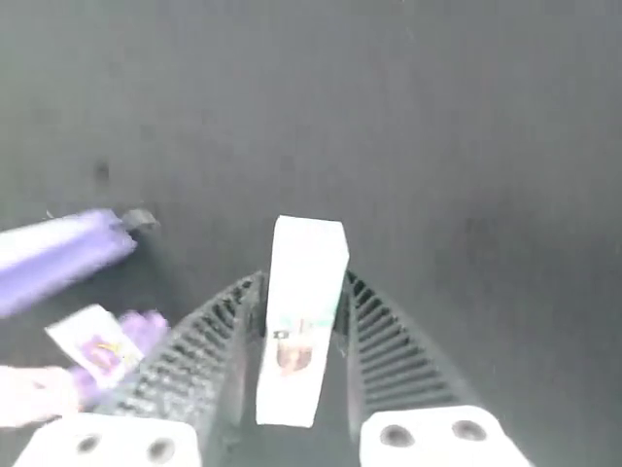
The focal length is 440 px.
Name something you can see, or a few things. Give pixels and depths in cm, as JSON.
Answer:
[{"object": "white block", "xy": [299, 322], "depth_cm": 11.7}]

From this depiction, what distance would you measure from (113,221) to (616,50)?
0.30 meters

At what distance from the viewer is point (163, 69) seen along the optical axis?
28.6cm

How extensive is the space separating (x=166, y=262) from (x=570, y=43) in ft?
0.86

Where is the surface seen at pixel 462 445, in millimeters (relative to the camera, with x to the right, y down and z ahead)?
(26, 36, 74)

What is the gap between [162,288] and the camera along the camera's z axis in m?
0.26

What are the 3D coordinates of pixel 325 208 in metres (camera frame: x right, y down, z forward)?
(0.011, -0.011, 0.251)

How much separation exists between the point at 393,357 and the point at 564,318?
16.9cm

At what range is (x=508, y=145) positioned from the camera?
243mm

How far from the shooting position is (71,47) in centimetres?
30.2

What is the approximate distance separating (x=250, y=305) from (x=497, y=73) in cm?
21.4

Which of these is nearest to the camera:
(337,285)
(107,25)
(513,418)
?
(337,285)

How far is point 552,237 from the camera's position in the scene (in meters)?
0.23

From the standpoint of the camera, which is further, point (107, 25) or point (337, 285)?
point (107, 25)

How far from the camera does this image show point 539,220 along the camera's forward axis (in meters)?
0.23

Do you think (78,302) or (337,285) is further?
(78,302)

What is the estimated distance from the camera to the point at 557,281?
22.6 cm

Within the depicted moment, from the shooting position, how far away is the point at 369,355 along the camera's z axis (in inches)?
3.80
